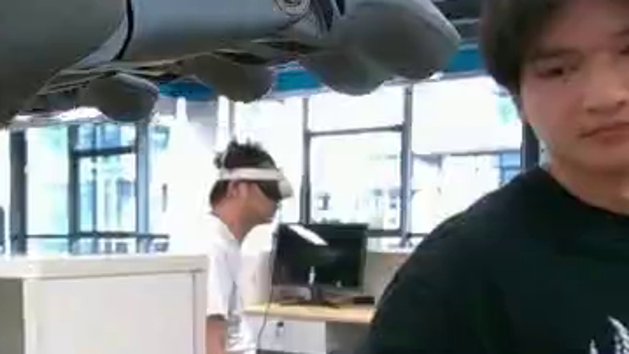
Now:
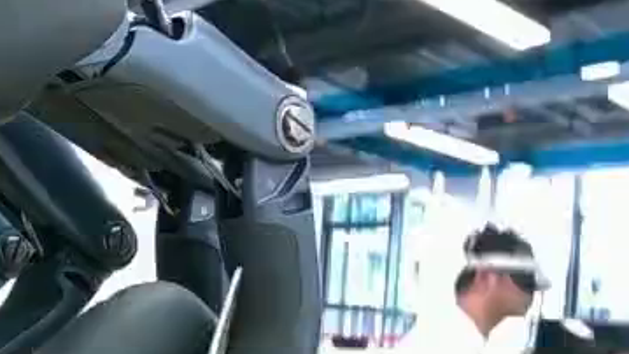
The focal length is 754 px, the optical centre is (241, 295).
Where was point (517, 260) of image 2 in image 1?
[263, 172]
